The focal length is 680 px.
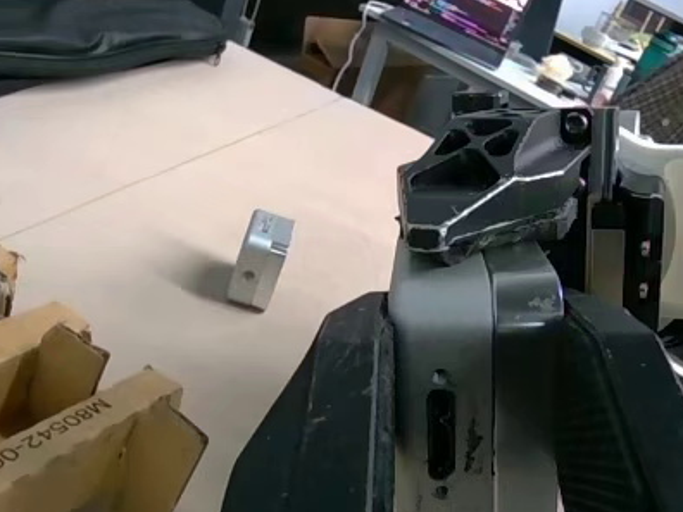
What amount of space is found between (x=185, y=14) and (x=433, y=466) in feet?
2.176

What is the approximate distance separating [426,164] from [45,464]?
0.146 m

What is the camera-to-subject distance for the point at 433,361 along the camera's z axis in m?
0.089

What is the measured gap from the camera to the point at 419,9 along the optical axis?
1567mm

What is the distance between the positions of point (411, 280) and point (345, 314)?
11mm

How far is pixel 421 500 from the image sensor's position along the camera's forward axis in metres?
0.095

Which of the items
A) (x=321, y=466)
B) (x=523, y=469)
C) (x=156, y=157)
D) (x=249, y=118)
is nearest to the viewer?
(x=321, y=466)

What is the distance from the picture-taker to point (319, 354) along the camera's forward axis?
0.080 meters

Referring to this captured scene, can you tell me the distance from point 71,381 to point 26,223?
155 mm

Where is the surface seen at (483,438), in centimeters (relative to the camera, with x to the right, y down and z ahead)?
(1.9, 2.5, 9.1)

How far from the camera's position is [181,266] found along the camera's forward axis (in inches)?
14.47

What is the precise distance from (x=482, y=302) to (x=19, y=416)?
0.669 ft

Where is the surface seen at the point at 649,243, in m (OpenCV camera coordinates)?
(0.063, -0.002, 0.135)

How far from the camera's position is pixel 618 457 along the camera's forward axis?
0.062m

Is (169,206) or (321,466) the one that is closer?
(321,466)

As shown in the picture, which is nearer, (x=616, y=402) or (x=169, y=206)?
(x=616, y=402)

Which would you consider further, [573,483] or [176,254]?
[176,254]

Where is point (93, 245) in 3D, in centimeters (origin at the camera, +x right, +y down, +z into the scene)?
(-12.5, -0.5, 35.8)

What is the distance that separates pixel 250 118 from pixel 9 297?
15.16 inches

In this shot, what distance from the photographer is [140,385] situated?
0.758 ft

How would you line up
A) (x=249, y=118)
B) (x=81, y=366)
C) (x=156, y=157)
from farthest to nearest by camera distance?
(x=249, y=118) > (x=156, y=157) > (x=81, y=366)

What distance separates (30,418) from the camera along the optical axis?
242 mm

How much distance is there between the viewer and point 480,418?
9.0cm
